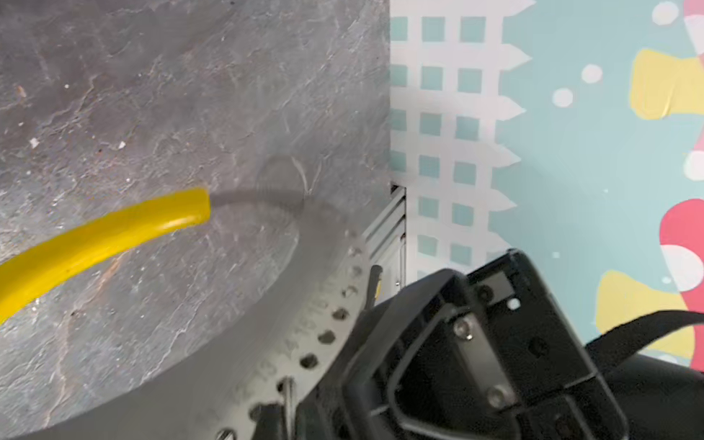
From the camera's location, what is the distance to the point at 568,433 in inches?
6.67

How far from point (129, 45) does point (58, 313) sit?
0.147 m

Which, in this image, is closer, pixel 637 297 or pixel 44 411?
pixel 44 411

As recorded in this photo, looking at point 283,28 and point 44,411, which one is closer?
point 44,411

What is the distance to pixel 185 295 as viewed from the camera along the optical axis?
346 millimetres

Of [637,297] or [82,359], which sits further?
[637,297]

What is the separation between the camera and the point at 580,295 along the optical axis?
0.688 metres

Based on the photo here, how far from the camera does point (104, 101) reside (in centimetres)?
25.1

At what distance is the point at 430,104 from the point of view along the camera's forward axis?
0.666 m

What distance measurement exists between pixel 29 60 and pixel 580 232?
62.7 cm

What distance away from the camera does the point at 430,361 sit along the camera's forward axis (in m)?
0.170

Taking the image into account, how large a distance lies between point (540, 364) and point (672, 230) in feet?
1.708

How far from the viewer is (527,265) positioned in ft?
0.622

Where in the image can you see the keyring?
[78,256]

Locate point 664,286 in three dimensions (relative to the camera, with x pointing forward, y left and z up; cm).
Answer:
(63.7, -36.0, -6.6)

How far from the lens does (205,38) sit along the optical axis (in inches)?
12.32

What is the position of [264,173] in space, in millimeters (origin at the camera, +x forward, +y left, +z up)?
(407, 77, 39)

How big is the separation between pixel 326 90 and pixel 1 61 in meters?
0.317
